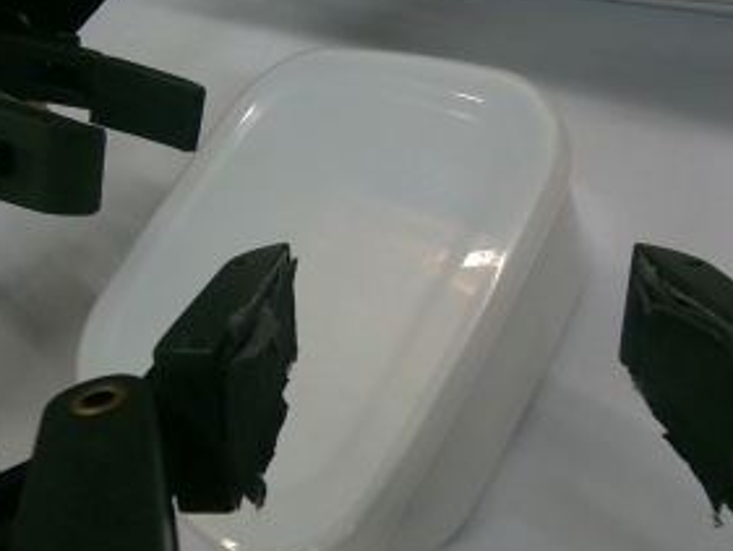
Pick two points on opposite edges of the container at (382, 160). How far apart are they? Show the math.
Actual size: about 12.1 cm
Edge pixels: (175, 189), (518, 418)
Size in pixels = sqrt((518 - 175)^2 + (418 - 189)^2) = 412 px
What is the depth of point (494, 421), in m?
0.160
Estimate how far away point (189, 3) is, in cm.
36.1
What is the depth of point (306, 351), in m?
0.127
